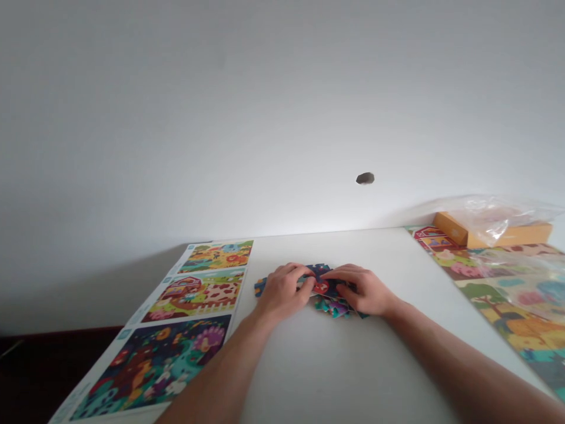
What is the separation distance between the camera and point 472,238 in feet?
1.103

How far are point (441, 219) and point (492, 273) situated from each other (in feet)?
0.655

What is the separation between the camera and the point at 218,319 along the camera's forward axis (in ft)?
1.168

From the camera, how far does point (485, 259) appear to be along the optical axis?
31.0cm

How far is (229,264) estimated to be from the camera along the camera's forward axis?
18.91 inches

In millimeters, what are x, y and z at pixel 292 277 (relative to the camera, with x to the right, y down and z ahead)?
(20, 149, 326)

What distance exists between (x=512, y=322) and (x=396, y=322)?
0.196 meters

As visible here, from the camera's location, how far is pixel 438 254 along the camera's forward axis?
36.7 cm

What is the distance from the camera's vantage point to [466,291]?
0.911ft

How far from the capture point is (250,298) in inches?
14.83

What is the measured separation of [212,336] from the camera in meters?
0.332

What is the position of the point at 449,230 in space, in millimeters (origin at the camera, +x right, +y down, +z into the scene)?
(447, 68, 405)

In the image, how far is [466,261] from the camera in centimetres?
33.2

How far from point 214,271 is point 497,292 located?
0.584 m

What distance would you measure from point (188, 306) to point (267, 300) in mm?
175

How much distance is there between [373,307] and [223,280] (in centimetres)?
31.3

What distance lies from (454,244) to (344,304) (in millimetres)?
349

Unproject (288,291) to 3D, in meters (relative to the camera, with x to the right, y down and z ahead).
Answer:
(0.014, 0.171, 0.308)
